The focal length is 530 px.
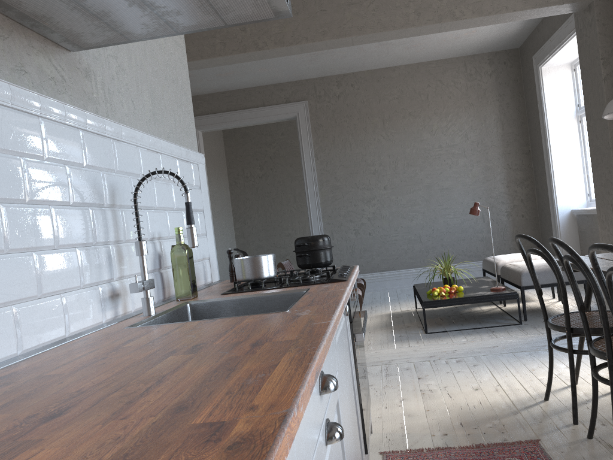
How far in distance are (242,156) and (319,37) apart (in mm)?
5817

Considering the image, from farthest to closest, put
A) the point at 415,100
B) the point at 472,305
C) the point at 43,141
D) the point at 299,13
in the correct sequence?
the point at 415,100, the point at 472,305, the point at 299,13, the point at 43,141

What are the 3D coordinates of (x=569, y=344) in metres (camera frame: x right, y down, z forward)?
(1.15, 0.55, 2.55)

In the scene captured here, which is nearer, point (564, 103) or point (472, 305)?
point (472, 305)

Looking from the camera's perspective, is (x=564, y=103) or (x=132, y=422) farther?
(x=564, y=103)

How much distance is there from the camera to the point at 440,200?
308 inches

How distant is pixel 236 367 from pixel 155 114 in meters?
1.69

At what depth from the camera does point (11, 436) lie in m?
0.67

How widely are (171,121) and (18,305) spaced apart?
54.9 inches

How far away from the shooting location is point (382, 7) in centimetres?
485

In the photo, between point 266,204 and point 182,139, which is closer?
point 182,139

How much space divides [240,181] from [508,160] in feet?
17.0

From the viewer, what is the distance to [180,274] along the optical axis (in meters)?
2.02

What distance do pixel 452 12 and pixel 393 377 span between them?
129 inches

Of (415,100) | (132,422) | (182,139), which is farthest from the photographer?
(415,100)

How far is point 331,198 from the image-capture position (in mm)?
7982

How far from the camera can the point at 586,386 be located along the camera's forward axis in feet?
9.81

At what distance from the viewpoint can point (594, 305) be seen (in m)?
5.12

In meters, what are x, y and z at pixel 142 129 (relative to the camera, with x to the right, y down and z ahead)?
(-0.76, -0.41, 2.15)

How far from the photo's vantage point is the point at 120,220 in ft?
5.85

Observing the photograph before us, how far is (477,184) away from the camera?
778 cm

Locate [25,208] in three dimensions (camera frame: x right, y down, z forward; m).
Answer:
(-0.75, -0.05, 1.31)

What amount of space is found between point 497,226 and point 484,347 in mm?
4018
